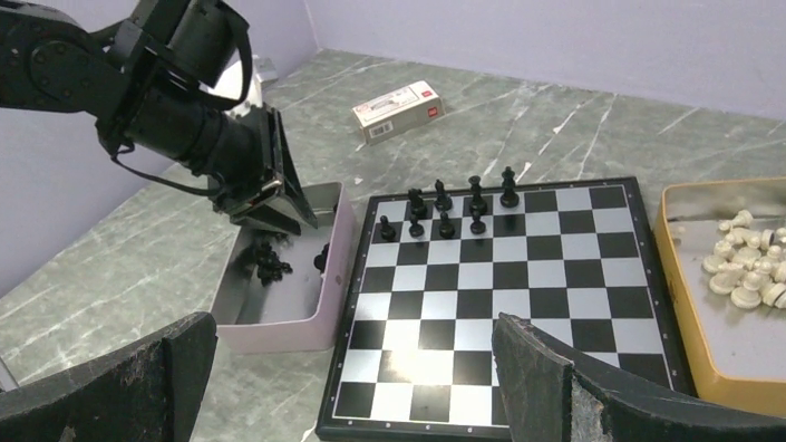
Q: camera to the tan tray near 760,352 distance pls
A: 0.361 m
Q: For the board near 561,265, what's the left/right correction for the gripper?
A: right by 0.178 m
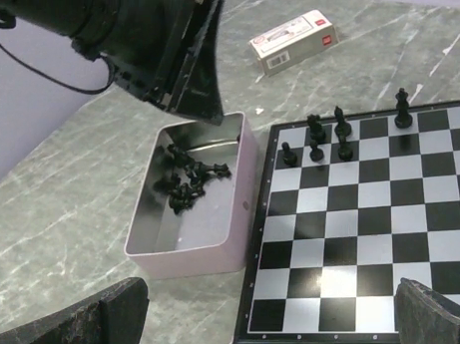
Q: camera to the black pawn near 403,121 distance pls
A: 0.468 m
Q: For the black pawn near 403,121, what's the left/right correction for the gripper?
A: right by 0.132 m
